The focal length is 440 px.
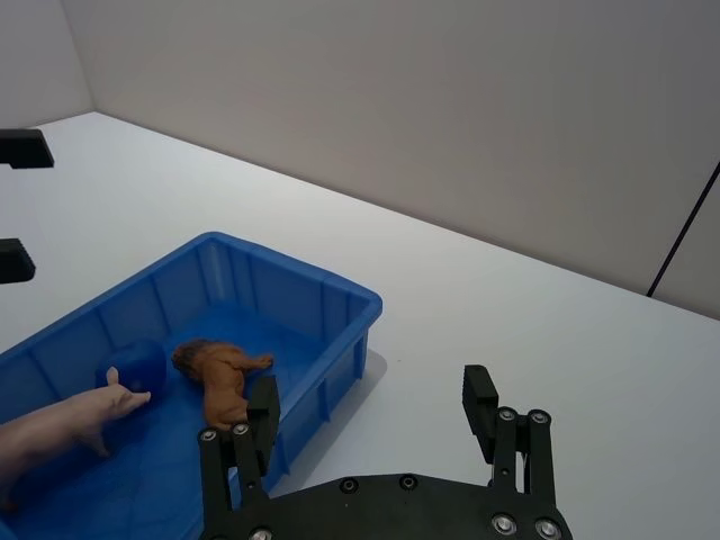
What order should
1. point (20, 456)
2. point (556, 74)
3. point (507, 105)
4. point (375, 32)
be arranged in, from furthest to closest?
1. point (375, 32)
2. point (507, 105)
3. point (556, 74)
4. point (20, 456)

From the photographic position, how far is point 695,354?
0.380 metres

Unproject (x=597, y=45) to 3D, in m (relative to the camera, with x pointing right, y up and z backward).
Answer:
(0.206, 0.194, -0.377)

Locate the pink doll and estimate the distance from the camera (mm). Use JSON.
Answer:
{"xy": [68, 417], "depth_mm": 265}

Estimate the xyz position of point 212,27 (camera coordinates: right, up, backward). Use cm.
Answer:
(-19.8, 33.0, -59.7)

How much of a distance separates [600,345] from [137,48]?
0.771 meters

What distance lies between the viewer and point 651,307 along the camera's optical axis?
1.409 feet

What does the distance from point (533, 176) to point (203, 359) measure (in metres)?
0.367

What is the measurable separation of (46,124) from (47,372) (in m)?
0.683

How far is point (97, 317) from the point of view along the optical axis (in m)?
0.310

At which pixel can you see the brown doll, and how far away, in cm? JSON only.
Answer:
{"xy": [219, 372], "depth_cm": 31.2}

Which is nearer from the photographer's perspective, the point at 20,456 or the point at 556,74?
the point at 20,456

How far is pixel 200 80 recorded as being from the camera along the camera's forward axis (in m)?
0.660

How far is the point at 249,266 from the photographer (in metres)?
0.379

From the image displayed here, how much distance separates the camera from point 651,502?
28.1 centimetres

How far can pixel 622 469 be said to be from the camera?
29.7 cm

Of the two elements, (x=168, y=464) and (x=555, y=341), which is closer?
(x=168, y=464)

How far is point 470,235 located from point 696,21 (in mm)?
279

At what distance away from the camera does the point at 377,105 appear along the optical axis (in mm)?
522
